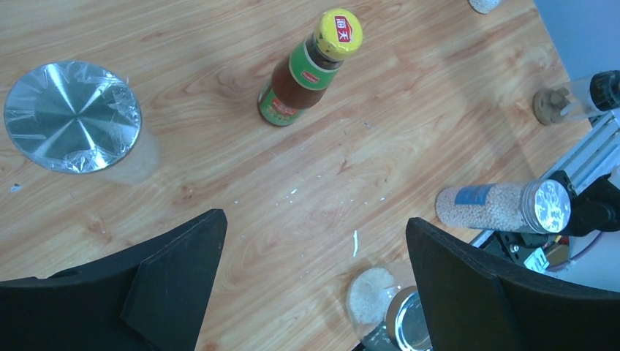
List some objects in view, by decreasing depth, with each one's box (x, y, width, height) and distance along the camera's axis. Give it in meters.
1. clear bottle with black cap: [533, 70, 87, 55], 0.472 m
2. clear jar with silver lid: [347, 262, 85, 89], 0.355 m
3. brown sauce bottle: [258, 9, 105, 118], 0.261 m
4. silver-lidded plastic container: [4, 61, 155, 123], 0.184 m

